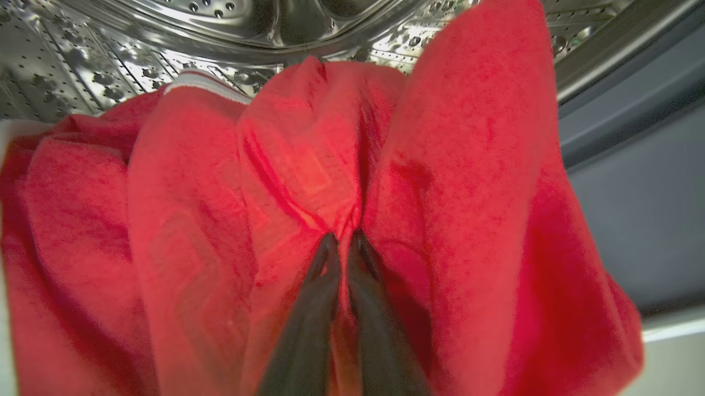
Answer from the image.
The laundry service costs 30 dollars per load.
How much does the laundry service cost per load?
It costs 30 dollars per load.
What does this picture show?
Dark gripper fingers are pinching bunched red fabric in front of a shiny, perforated metal drum.
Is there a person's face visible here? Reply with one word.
No
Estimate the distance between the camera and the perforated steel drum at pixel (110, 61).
23.6 cm
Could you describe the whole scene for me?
Soft red fabric fills most of the view, gathered into folds where two dark gripper fingers pinch it. Behind it is a shiny metal drum dotted with holes, like the inside of a washing machine or dryer. A smooth grey surface curves along the right side.
